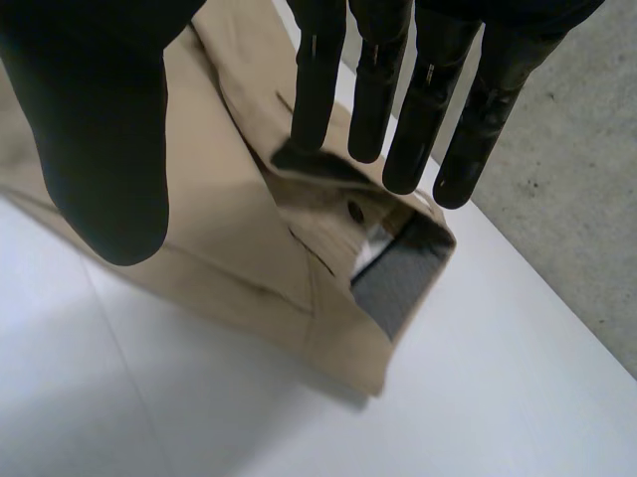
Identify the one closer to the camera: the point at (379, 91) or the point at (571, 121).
point at (379, 91)
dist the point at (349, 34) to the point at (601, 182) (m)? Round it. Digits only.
0.46
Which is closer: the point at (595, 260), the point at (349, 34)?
point at (595, 260)
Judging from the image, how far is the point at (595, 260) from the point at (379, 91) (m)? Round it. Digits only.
0.50
